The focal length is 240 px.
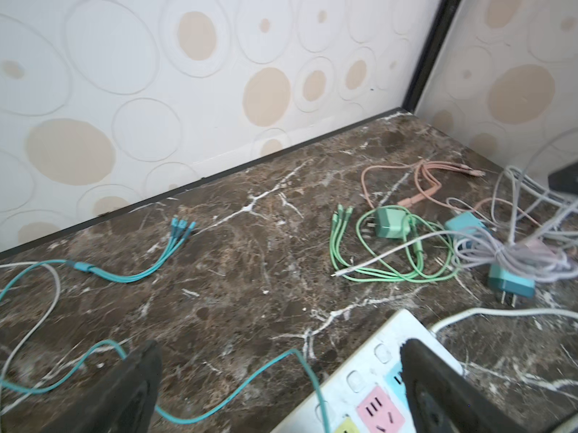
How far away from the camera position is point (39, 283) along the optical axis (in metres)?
0.331

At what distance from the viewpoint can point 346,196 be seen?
45.2 centimetres

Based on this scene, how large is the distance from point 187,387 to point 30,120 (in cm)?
38.0

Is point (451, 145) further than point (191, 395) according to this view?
Yes

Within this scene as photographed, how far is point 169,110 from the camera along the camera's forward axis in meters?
0.395

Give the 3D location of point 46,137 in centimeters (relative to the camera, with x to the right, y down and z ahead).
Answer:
(-34.4, -10.5, 33.0)

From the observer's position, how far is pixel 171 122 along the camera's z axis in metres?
0.409

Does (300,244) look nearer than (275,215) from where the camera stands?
Yes

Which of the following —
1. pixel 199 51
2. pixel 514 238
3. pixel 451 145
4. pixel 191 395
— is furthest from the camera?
pixel 451 145

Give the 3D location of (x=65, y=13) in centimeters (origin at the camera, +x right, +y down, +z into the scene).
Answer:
(-25.9, -21.9, 27.0)

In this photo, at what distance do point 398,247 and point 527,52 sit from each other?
44.9 cm

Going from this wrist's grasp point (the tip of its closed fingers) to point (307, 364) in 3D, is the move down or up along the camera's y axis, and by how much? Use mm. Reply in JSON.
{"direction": "down", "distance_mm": 110}

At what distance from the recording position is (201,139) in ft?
1.502

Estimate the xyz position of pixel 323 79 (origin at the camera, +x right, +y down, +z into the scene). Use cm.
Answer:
(7.2, -27.1, 51.6)

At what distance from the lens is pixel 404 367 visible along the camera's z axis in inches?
3.71

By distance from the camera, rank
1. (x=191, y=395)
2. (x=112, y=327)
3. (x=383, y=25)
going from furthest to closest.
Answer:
(x=383, y=25) → (x=112, y=327) → (x=191, y=395)

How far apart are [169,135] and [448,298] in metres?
0.497

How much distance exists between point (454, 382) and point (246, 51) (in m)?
0.465

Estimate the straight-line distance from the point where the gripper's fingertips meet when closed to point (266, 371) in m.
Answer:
0.218

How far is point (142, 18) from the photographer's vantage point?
310mm

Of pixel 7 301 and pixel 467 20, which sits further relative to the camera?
pixel 467 20

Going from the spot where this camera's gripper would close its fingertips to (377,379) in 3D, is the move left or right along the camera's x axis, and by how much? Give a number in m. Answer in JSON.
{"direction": "right", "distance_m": 0.094}

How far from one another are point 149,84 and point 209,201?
7.51 inches

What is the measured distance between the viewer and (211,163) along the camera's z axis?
0.497 meters

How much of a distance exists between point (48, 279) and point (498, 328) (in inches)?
24.16

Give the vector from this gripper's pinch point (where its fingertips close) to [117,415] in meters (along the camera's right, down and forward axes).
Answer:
(-0.046, 0.003, -0.026)

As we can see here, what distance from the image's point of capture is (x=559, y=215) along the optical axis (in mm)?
423
